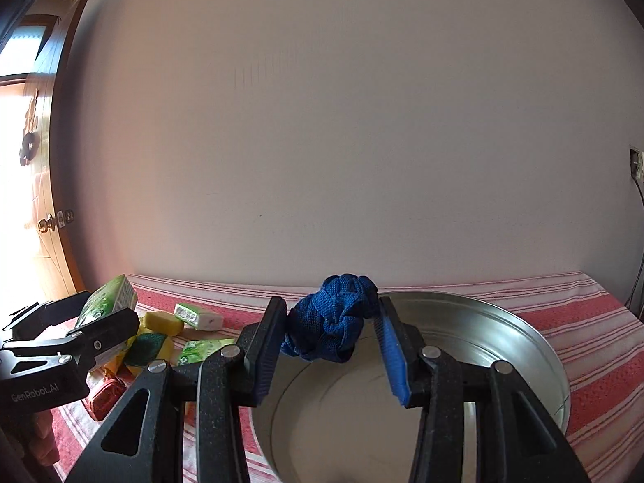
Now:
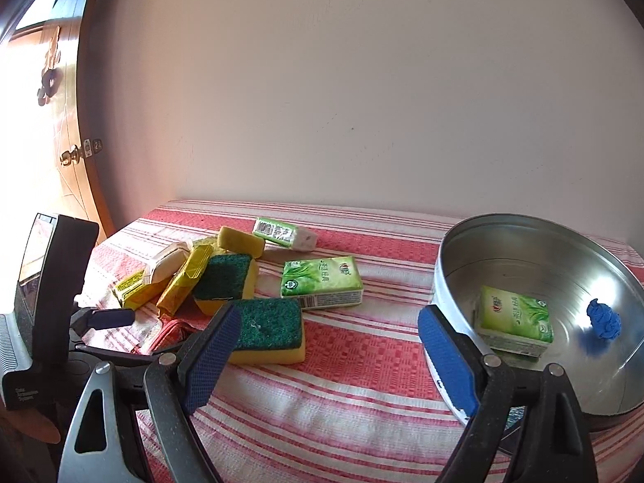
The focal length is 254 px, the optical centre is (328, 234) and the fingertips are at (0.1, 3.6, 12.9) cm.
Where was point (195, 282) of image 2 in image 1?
[125, 352]
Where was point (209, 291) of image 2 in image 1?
[133, 360]
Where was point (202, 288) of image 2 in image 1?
[130, 357]
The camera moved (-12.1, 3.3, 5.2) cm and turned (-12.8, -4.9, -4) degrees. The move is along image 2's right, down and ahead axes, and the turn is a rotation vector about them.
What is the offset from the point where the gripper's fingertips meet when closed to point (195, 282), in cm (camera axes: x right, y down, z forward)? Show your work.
In image 1: (125, 352)
Lens distortion: too large to triangulate
Depth ≈ 20.8 cm
Right of the camera ≈ -12.2 cm
Down from the camera ≈ 4.4 cm
Offset = (right, down, depth) - fingertips = (-12.2, 4.4, 20.8) - (0.1, 3.6, 12.9) = (-12.3, 0.8, 7.9) cm
Between the fingers? no
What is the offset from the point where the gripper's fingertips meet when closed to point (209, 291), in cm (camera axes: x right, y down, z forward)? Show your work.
In image 1: (133, 360)
Lens distortion: too large to triangulate
Depth ≈ 21.3 cm
Right of the camera ≈ -11.1 cm
Down from the camera ≈ 5.2 cm
Offset = (right, down, depth) - fingertips = (-11.1, 5.2, 21.3) - (0.1, 3.6, 12.9) = (-11.2, 1.6, 8.4) cm
Between the fingers? no
